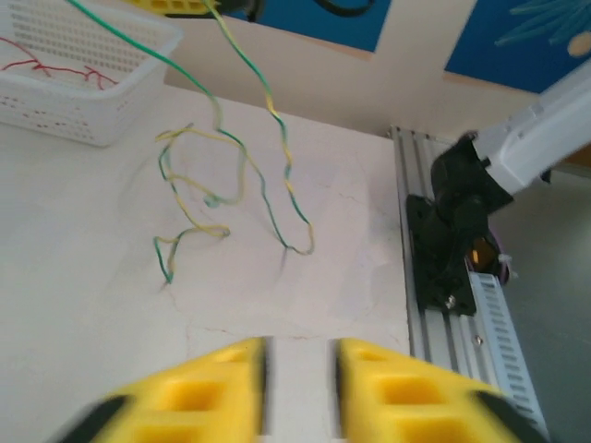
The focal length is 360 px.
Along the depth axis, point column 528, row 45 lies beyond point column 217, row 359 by 507 millimeters.
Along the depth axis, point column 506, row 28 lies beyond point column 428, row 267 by 118 millimeters.
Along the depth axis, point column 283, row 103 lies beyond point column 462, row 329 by 295 millimeters.
